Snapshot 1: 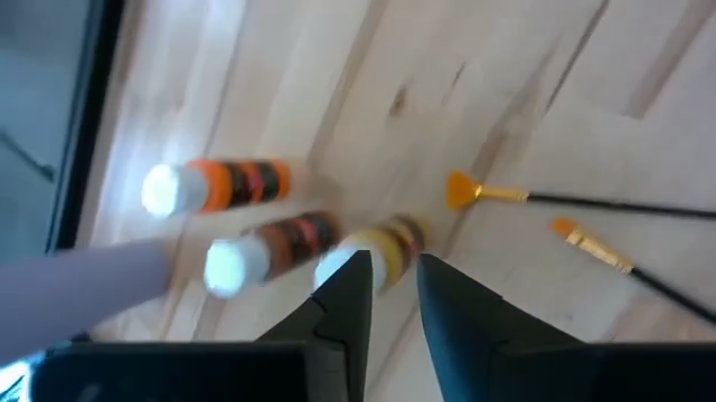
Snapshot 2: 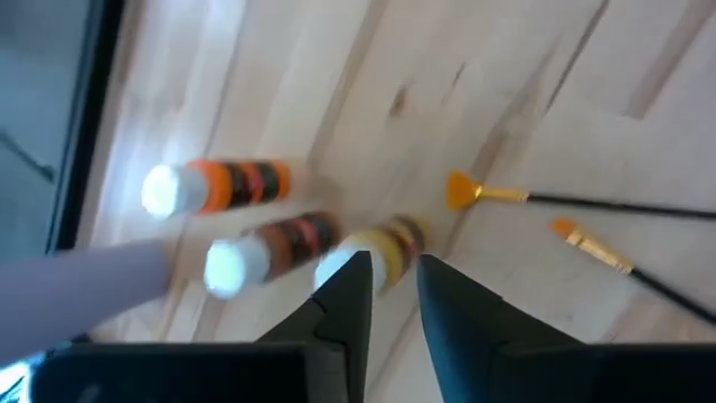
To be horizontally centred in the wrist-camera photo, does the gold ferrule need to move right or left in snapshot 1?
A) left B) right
A) left
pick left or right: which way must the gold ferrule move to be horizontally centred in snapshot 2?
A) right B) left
B) left
